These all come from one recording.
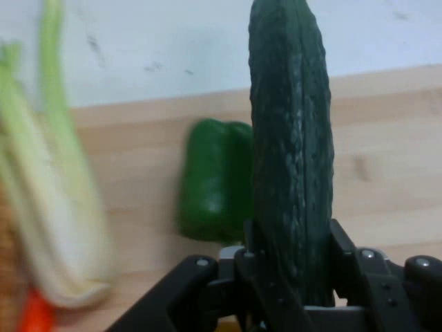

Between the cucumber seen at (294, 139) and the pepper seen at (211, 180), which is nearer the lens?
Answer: The cucumber
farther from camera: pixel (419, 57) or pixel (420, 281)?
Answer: Pixel (419, 57)
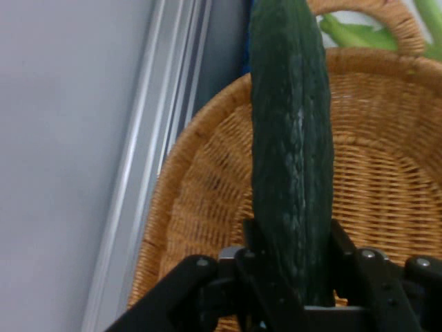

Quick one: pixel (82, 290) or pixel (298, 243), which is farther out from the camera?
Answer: Pixel (82, 290)
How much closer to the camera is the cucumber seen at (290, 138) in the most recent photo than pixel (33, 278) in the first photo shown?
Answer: 0.133m
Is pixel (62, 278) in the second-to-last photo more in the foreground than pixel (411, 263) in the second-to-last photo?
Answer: No
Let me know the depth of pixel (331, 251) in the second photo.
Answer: 0.153m
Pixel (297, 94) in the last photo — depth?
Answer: 0.150m
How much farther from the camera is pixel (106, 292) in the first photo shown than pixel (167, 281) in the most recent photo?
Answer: 0.164m
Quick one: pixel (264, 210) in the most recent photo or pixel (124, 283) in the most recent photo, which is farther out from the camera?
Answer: Pixel (124, 283) in the most recent photo
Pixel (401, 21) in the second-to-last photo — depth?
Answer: 0.361m
